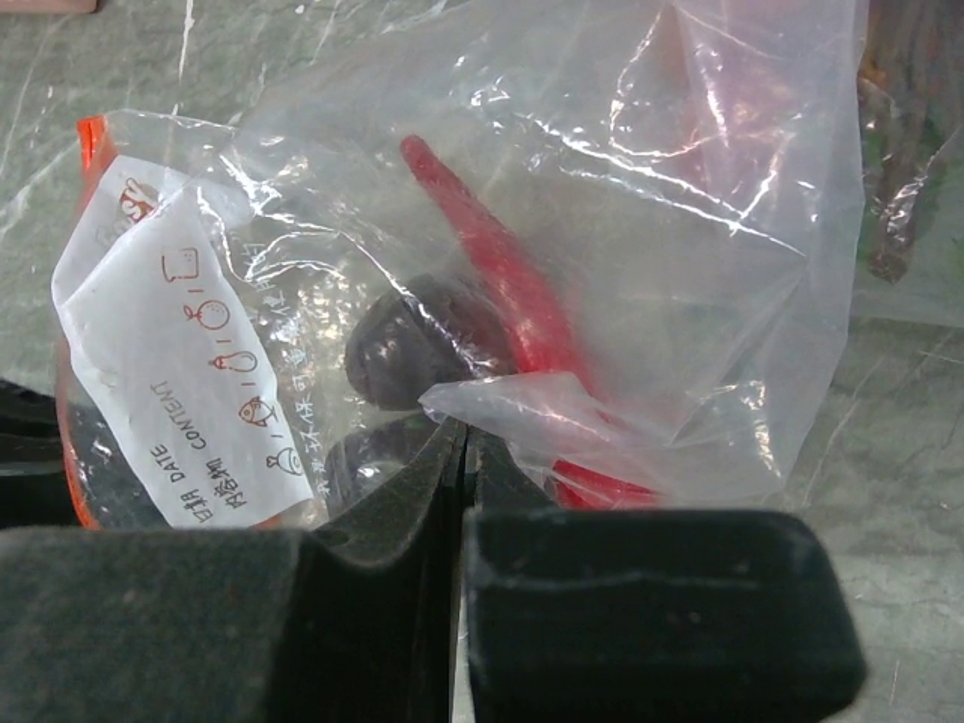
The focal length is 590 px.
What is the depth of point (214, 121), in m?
0.27
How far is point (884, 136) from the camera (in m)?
0.17
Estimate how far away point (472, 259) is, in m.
0.20
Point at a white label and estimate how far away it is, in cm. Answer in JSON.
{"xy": [169, 357], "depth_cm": 16.1}
